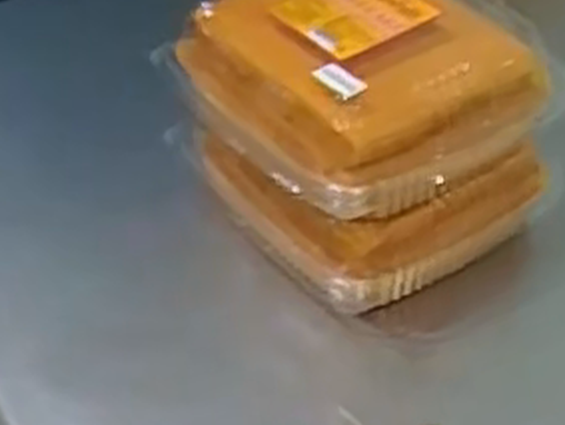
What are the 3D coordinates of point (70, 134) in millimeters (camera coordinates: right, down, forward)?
(-157, -58, 834)

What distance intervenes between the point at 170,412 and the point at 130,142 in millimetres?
235

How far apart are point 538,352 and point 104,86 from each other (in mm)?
398

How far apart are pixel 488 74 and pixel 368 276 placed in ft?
0.426

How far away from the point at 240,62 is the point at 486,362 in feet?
0.717

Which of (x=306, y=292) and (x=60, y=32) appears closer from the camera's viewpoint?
(x=306, y=292)

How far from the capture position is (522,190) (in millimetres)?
699

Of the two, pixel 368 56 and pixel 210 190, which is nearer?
pixel 368 56

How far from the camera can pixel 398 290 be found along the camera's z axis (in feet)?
2.131

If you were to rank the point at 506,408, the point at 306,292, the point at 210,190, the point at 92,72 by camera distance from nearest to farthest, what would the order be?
the point at 506,408
the point at 306,292
the point at 210,190
the point at 92,72

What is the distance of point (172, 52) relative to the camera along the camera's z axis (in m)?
0.700

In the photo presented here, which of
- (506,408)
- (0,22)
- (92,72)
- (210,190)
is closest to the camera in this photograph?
(506,408)

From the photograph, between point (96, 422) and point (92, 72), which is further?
point (92, 72)

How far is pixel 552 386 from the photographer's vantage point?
61.1cm

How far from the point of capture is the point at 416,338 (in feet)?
2.124

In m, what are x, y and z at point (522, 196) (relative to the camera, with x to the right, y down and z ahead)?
(0.147, -0.010, 0.699)

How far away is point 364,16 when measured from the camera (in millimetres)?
639

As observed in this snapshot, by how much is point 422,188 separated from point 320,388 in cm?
12.4

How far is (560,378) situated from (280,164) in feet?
0.629

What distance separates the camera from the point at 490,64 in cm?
62.3

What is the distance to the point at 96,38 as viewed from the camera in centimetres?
88.1

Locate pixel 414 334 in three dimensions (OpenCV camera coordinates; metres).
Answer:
(0.075, 0.070, 0.649)

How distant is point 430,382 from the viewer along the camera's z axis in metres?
0.628
